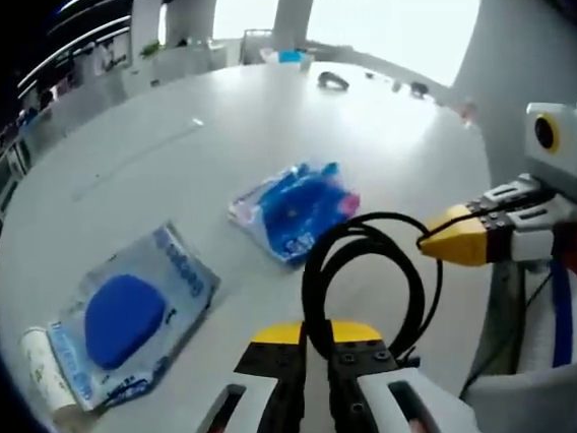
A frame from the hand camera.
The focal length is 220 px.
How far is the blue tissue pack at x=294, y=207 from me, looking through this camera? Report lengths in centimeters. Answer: About 23.4 centimeters.
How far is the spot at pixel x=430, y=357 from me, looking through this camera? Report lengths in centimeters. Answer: About 14.3 centimeters.
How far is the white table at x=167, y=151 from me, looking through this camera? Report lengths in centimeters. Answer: About 32.7 centimeters.
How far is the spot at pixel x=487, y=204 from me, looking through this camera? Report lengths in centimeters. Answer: About 10.7 centimeters.
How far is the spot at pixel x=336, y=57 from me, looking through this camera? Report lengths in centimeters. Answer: About 187.2 centimeters.
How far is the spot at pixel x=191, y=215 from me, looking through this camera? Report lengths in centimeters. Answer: About 23.8 centimeters.
